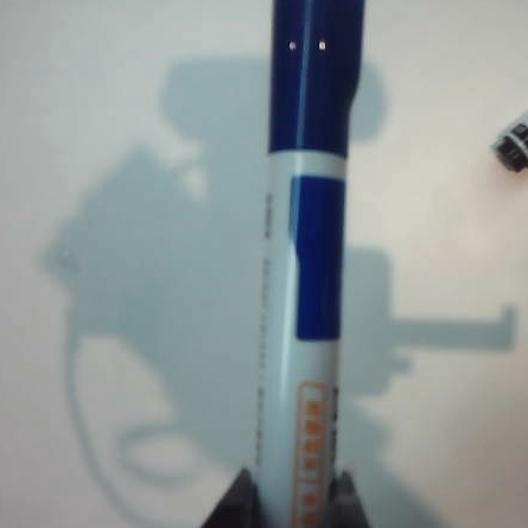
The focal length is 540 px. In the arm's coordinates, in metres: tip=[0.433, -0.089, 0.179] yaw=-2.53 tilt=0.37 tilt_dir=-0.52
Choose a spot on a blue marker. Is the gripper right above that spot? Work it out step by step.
Blue marker: pixel (306, 278)
Spot straight below the gripper: (292, 494)
Offset right in the image: about 0.004 m
Offset up in the image: about 0.040 m
Image right, in the arm's axes = (cos(yaw), sin(yaw)) = (cos(-2.53), sin(-2.53)) = (-0.819, -0.574)
Image up, in the arm's axes = (-sin(yaw), cos(yaw)) = (0.574, -0.819)
Move = offset right * image right + offset up * image up = 0.004 * (-0.819, -0.574) + 0.040 * (0.574, -0.819) = (0.020, -0.035) m
Target = tip + move = (0.433, -0.089) + (0.020, -0.035) = (0.453, -0.124) m
Length of the move = sqrt(0.020^2 + (-0.035)^2) = 0.040 m
Lined up (within 0.02 m)? 0.040 >= 0.02, so no
